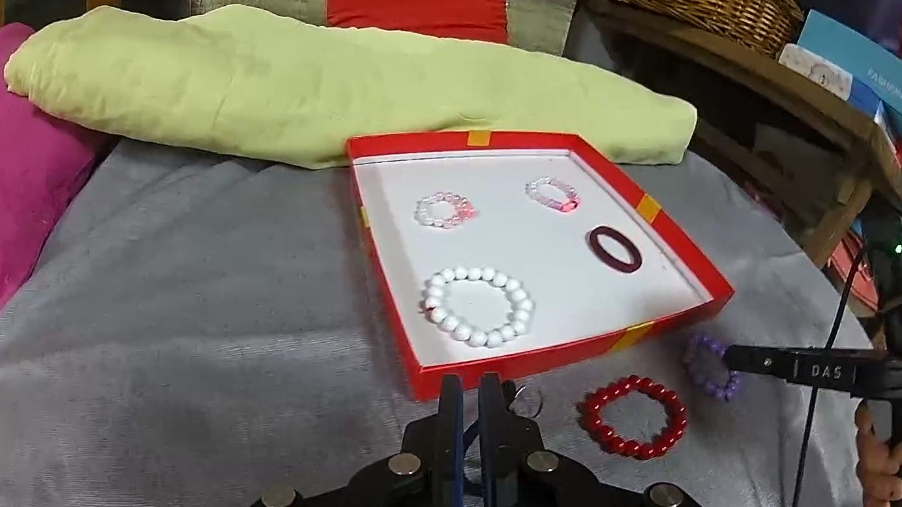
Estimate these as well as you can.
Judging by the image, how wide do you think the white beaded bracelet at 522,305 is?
7.0 cm
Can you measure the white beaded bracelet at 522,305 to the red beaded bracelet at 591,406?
8.0 cm
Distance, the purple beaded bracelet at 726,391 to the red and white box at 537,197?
23.4 cm
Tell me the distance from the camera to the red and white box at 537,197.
36.0 cm
